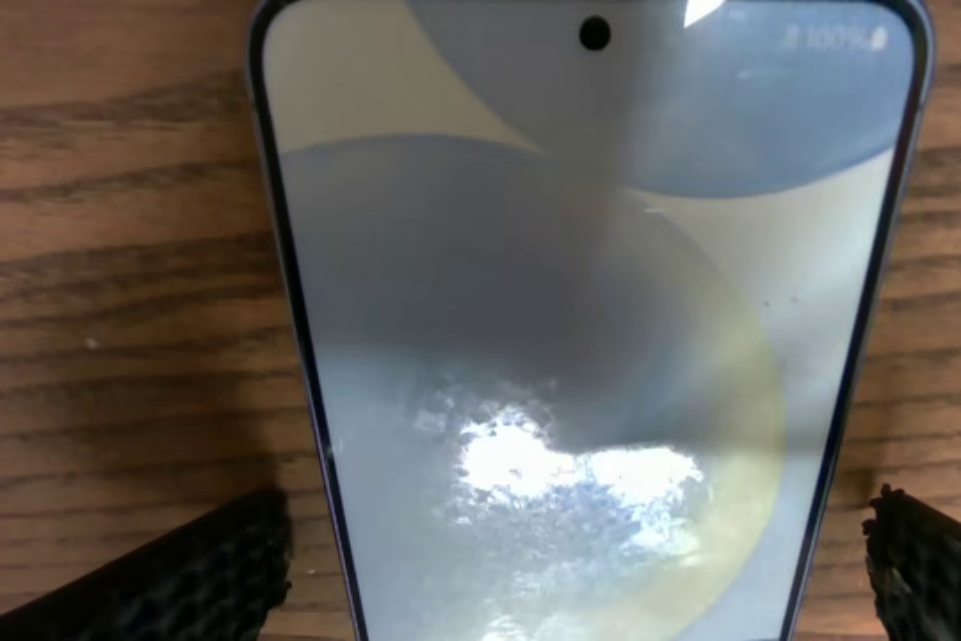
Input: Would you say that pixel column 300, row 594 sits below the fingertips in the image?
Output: yes
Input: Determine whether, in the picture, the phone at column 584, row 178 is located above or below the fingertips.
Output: above
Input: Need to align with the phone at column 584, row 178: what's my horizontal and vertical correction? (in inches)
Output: right by 0.2 inches, up by 2.2 inches
